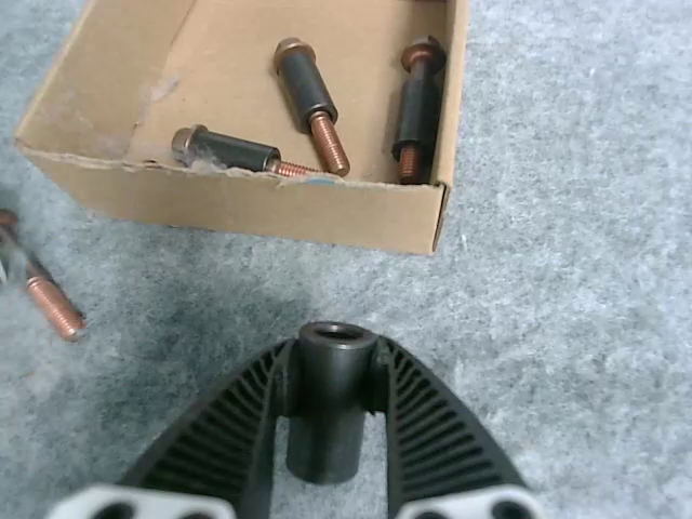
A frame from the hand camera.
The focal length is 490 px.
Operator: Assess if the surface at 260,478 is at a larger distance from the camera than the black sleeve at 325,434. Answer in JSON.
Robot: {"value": false}
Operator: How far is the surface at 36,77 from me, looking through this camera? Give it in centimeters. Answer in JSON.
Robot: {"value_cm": 26.1}
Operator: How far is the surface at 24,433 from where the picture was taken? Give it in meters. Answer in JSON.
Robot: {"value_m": 0.178}
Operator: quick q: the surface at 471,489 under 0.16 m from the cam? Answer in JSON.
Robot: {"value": true}
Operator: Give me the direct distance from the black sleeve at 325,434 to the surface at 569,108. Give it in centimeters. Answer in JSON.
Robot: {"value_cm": 18.8}
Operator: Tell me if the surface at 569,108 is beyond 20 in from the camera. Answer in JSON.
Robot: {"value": false}
